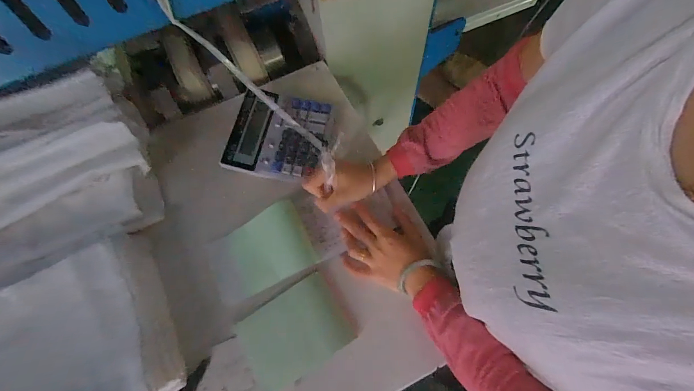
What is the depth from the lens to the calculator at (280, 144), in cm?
51.9
